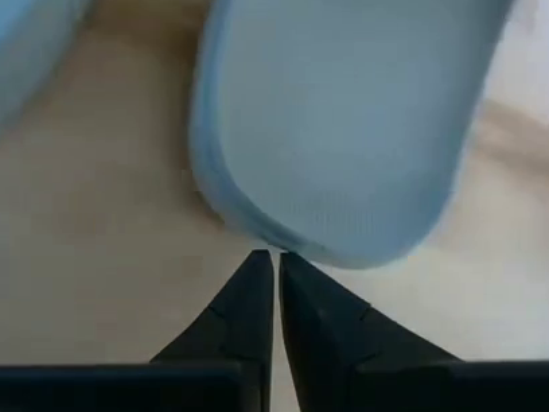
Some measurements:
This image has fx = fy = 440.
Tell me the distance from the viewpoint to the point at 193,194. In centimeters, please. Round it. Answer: Its depth is about 13cm.
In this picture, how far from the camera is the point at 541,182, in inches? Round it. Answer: Roughly 7in from the viewpoint.
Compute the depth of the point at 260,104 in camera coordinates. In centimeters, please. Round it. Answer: It's 12cm away.
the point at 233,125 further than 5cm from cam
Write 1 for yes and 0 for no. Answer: 1
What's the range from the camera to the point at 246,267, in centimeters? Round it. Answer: 9cm, roughly.
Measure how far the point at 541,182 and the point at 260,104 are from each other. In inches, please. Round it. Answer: My estimate is 5in.
